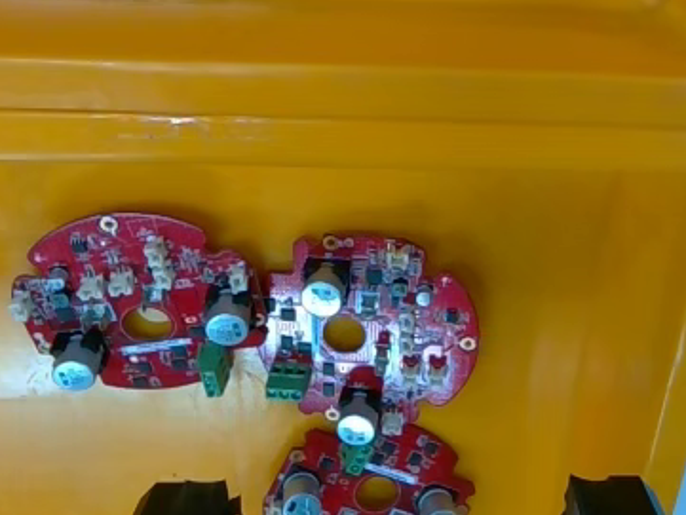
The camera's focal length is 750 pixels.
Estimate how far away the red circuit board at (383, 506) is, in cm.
34.0
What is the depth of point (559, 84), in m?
0.207
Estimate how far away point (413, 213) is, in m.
0.291
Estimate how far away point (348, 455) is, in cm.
32.0
